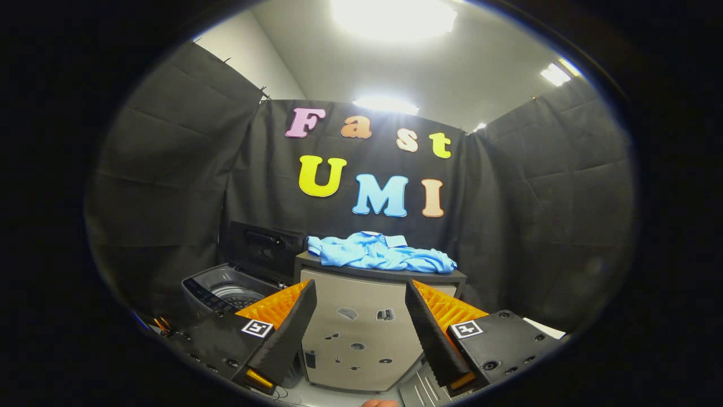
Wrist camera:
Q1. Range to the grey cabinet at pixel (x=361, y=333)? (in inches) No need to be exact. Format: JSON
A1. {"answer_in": 14}

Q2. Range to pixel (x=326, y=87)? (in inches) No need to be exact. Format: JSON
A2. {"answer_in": 82}

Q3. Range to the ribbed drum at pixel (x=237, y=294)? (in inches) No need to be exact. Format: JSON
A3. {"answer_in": 21}

